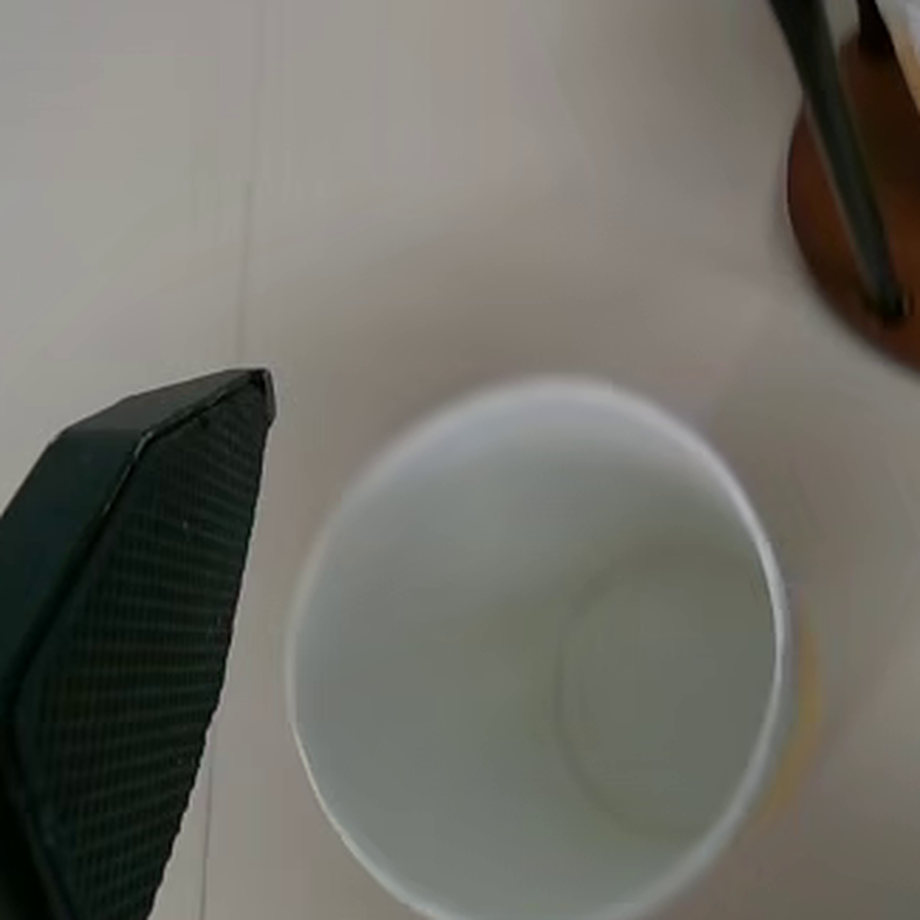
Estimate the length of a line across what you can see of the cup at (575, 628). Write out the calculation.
Physical size ≈ 7.6 cm
Edge pixels: (353, 851), (730, 474)
Apparent size = sqrt((730 - 353)^2 + (851 - 474)^2) = 533 px
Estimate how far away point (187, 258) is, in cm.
31.5
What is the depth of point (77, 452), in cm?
7.5
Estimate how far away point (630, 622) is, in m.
0.225
